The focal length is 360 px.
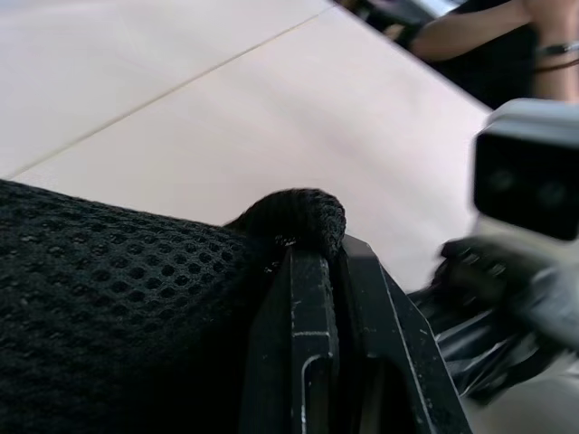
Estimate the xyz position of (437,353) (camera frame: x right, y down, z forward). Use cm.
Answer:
(2.5, 2.3, 6.0)

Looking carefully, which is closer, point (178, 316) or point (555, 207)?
point (178, 316)

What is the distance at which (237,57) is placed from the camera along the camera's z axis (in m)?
0.347

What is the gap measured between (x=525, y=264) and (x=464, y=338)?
3.7 centimetres

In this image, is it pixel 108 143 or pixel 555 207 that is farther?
pixel 108 143

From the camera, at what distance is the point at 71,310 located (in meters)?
0.065

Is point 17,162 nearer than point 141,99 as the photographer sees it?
Yes

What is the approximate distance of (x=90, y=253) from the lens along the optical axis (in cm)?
7.0

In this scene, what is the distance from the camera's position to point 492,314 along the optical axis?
0.124 metres

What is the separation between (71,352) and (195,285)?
2.6 cm

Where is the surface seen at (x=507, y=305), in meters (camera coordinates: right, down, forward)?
(0.075, 0.030, 0.122)

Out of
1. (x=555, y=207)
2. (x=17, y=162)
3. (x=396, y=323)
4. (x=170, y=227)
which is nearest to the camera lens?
(x=396, y=323)

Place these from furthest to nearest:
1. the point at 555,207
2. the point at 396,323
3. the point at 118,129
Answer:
the point at 118,129
the point at 555,207
the point at 396,323

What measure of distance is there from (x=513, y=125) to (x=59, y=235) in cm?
13.3

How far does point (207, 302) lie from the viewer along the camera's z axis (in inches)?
3.06

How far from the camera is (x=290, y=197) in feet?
0.306

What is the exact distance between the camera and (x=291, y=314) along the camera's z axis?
0.203ft

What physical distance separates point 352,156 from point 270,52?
0.156 meters

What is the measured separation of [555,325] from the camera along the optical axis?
0.394 ft

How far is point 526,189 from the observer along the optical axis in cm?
12.0

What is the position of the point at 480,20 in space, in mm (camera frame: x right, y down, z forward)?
(413, -428, 762)
